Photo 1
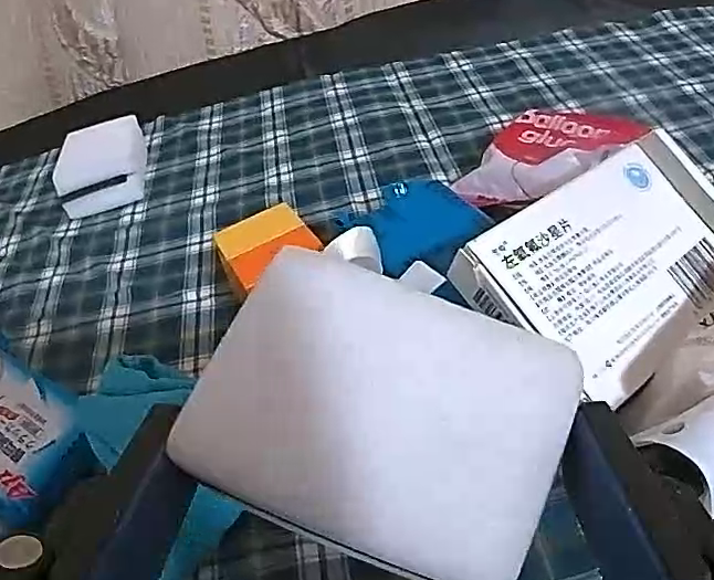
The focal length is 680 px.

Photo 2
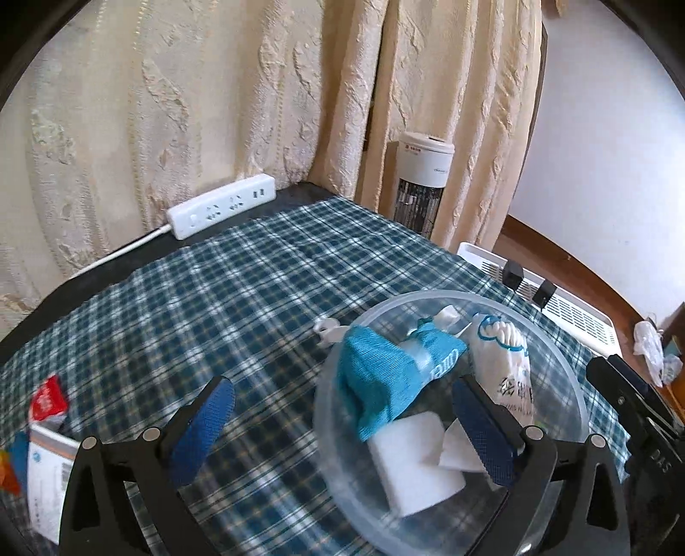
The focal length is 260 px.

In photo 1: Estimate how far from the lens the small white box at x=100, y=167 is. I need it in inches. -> 12.9 inches
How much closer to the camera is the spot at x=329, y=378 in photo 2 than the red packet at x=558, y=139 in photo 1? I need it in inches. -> 4.7 inches
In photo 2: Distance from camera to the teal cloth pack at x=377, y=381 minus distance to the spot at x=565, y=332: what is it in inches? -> -4.0 inches
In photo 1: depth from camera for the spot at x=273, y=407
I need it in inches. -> 4.2 inches
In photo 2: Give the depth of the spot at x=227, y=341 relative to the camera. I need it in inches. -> 8.4 inches
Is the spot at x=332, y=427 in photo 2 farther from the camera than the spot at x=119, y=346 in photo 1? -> no
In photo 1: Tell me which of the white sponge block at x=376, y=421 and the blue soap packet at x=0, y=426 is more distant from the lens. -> the blue soap packet
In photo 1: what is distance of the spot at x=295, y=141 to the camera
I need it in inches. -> 14.0 inches
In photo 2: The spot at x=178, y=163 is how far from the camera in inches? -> 11.3 inches
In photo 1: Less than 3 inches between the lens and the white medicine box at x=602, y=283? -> no
